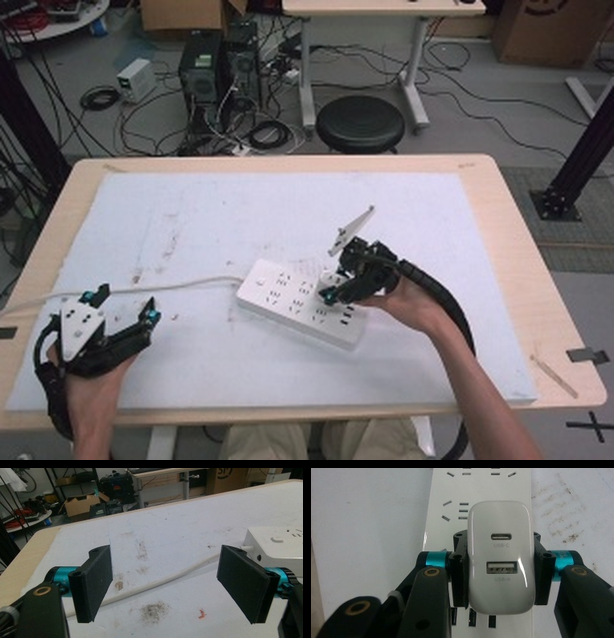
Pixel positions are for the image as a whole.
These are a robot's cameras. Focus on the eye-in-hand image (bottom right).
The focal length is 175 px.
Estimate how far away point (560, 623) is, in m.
0.08
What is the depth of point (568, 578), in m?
0.07
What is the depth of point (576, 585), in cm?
6.7
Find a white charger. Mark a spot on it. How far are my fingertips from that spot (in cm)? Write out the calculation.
Where the fingertips would meet: at (495, 563), depth: about 11.2 cm
White charger: at (501, 557), depth: about 9.0 cm
Ahead = object depth - fingertip depth = 9.0 - 11.2 = -2.2 cm
Right of the fingertips: about 0.2 cm
Down from the fingertips: about -0.4 cm
Total distance = sqrt(ahead^2 + right^2 + down^2) = sqrt((-2.2)^2 + 0.2^2 + (-0.4)^2) = 2.2 cm
